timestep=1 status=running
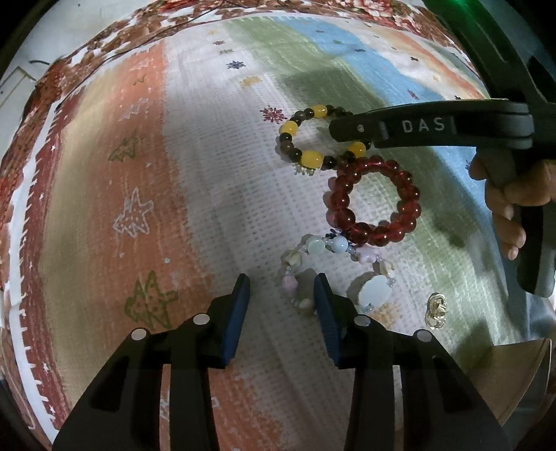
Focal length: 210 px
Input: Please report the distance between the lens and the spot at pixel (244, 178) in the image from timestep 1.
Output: 13.9 centimeters
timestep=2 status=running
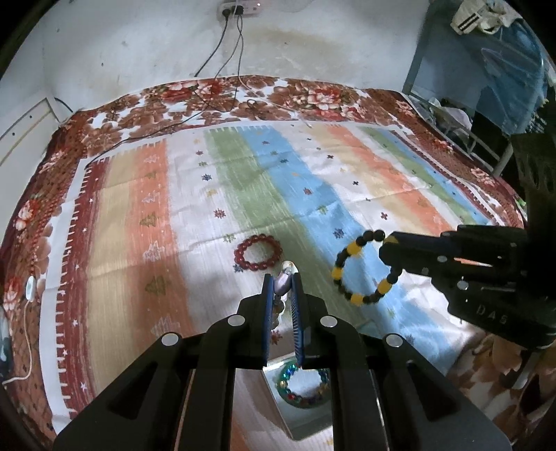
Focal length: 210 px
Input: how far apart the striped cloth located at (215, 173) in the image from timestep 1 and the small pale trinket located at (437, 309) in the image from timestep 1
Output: 18.4 centimeters
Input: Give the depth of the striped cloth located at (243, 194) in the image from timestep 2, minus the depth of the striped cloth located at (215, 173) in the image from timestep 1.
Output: 28.3 centimeters
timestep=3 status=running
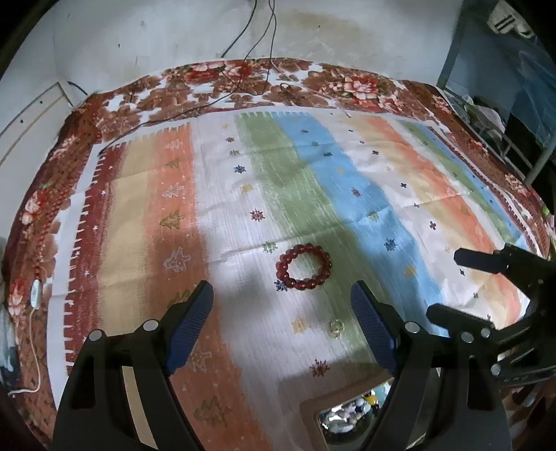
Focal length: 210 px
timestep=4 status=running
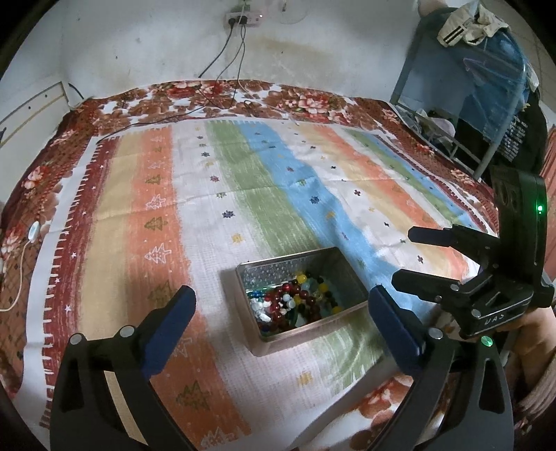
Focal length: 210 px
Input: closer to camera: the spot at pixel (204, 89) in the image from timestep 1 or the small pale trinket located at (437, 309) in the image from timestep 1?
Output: the small pale trinket located at (437, 309) in the image from timestep 1
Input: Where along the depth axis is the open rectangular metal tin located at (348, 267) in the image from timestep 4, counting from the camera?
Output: 26.7 centimeters
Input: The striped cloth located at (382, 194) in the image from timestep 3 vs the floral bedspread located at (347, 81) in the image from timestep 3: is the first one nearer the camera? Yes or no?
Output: yes
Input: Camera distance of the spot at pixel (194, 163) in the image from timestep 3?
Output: 38.6 centimeters
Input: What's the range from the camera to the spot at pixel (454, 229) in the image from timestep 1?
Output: 13.5 centimeters
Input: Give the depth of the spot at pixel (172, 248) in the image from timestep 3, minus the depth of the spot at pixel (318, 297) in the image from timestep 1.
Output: 17.2 centimeters
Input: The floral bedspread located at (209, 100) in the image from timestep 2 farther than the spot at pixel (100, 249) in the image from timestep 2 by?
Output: 42.6 centimeters
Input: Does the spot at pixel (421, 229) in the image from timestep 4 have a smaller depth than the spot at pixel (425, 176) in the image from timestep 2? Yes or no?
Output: yes
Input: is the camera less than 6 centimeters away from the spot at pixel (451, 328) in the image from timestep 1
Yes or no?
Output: no
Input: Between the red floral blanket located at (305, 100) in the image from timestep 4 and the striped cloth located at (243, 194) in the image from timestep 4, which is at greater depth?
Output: the red floral blanket
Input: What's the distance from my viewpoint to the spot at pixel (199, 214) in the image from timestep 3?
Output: 31.6 centimeters
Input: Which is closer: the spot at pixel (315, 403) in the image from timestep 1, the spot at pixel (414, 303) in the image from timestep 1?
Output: the spot at pixel (315, 403) in the image from timestep 1
